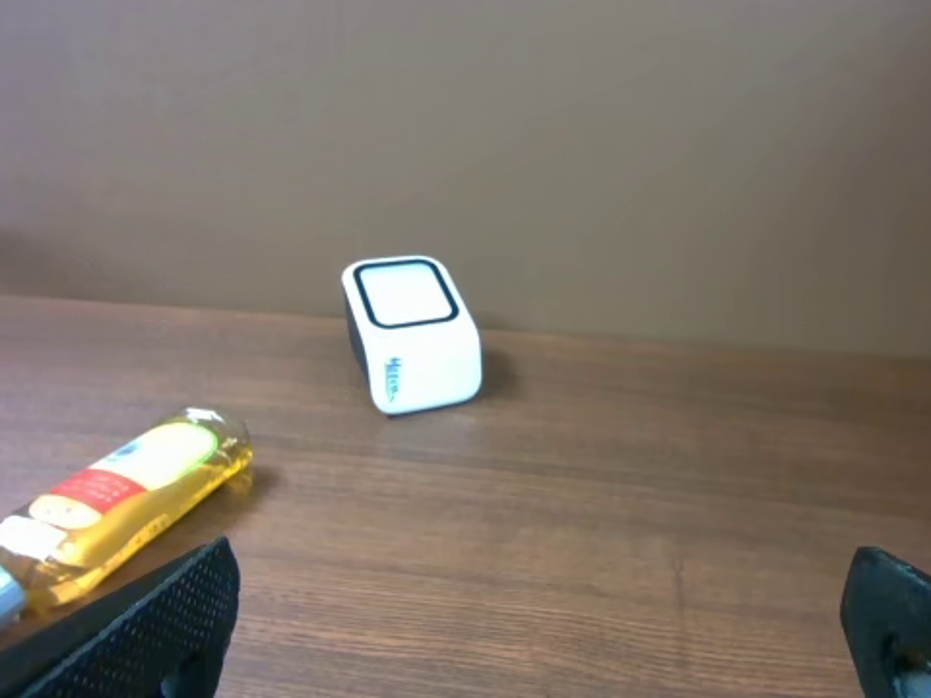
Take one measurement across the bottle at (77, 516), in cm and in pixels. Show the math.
Real size ≈ 5.2 cm
Edge pixels: (57, 486), (112, 568)
Apparent size = √((112 - 57)² + (568 - 486)²) = 99 px
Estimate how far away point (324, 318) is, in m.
0.638
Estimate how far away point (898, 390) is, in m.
0.557
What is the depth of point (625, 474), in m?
0.429
